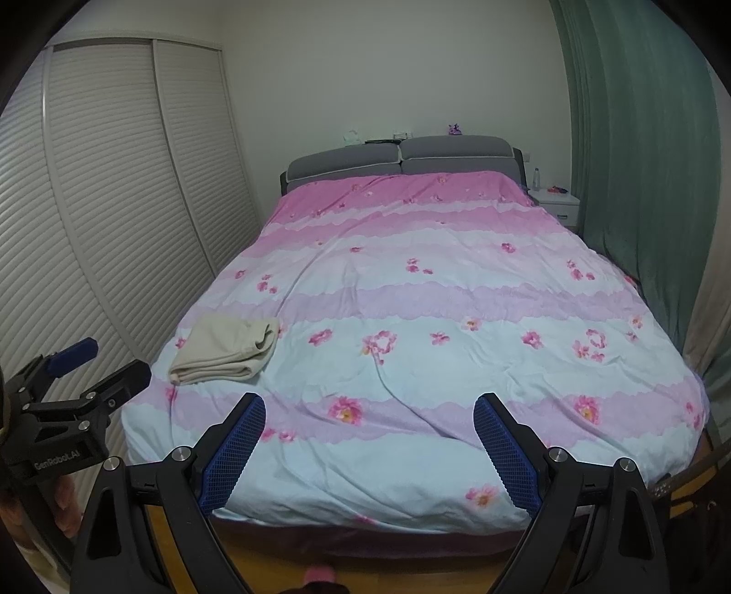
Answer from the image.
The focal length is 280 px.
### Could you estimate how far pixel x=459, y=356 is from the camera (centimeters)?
It's roughly 60.6 centimeters from the lens.

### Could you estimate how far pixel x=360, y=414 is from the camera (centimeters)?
It's roughly 55.6 centimeters from the lens.

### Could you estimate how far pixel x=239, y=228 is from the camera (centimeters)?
It's roughly 209.8 centimeters from the lens.

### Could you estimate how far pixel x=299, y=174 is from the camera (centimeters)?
It's roughly 192.1 centimeters from the lens.

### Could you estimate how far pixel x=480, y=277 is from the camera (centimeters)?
It's roughly 80.9 centimeters from the lens.

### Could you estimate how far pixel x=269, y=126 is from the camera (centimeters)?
It's roughly 190.1 centimeters from the lens.

